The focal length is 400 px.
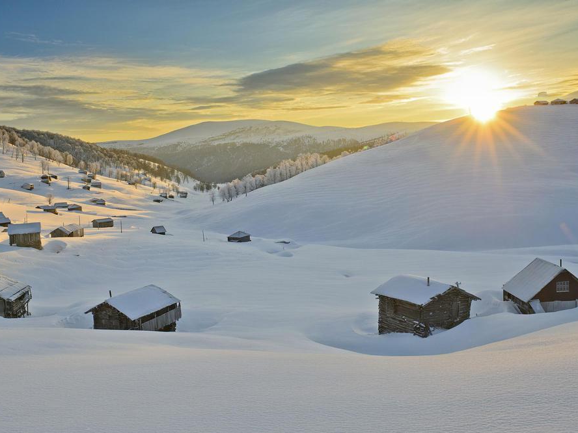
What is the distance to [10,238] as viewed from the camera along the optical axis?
5126 centimetres

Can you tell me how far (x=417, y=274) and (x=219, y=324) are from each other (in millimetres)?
25027

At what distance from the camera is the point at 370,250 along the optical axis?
62447 millimetres

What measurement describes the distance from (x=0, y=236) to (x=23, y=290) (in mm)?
32292

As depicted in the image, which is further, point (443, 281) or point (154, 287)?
point (443, 281)

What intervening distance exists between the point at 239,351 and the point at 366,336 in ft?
45.4

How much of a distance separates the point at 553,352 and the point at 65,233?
69930mm

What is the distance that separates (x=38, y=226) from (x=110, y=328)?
3419cm

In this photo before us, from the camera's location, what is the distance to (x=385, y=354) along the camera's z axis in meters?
23.8

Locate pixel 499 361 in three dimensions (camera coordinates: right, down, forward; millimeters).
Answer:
(5585, 3860, 10799)

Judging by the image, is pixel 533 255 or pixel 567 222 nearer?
pixel 533 255

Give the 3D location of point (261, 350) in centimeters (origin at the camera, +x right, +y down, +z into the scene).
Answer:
(-120, 594, 1764)

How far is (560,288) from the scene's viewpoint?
28.7 m

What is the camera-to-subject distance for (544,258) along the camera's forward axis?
50.4 metres

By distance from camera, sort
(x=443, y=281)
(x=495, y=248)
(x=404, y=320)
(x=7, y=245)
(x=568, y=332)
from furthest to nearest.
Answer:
(x=495, y=248), (x=7, y=245), (x=443, y=281), (x=404, y=320), (x=568, y=332)

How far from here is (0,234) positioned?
58.4 m

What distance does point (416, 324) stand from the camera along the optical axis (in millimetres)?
26761

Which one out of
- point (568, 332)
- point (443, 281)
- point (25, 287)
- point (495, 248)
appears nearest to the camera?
point (568, 332)

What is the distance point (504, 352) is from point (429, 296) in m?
14.0

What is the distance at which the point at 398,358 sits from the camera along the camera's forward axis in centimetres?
1424

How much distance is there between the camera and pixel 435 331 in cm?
2669

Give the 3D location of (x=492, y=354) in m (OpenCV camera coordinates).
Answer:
(6.23, 4.24, 12.47)

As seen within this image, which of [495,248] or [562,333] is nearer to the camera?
[562,333]
